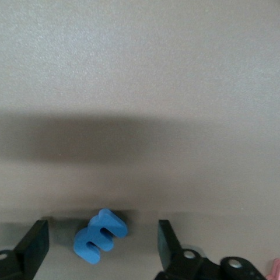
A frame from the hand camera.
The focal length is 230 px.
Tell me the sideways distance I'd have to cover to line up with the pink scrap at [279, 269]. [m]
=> 0.146 m to the right, approximately.
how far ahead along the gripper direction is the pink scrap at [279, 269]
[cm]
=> Looks like 2.0 cm.
